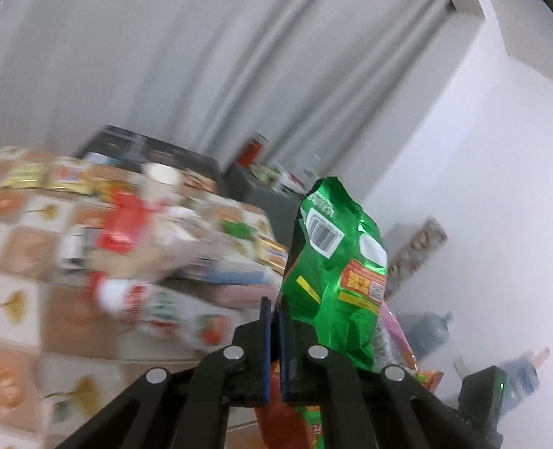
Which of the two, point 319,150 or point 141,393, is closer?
point 141,393

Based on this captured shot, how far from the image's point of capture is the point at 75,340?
18.6 centimetres

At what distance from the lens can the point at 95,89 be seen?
0.73m

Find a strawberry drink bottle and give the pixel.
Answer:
(159, 305)

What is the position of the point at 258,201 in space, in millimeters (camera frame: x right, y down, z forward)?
(-87, -115, 1199)

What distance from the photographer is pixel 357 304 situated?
116 millimetres

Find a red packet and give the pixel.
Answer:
(127,225)

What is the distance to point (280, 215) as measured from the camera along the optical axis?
1.33 meters

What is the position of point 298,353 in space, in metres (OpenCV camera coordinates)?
(0.008, 0.045, 0.078)

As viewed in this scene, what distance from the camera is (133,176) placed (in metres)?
0.50

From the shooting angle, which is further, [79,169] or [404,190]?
[404,190]

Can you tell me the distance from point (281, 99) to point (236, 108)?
0.28 meters

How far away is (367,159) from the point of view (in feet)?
4.78

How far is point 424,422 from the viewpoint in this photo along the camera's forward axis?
0.134ft

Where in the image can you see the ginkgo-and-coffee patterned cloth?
(12, 257)

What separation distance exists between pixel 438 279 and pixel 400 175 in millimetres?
790

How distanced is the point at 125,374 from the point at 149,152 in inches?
31.36

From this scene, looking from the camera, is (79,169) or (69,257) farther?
(79,169)

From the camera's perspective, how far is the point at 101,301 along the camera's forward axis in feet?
0.77

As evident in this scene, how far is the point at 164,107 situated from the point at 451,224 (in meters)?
1.92

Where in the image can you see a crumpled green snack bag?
(334, 269)
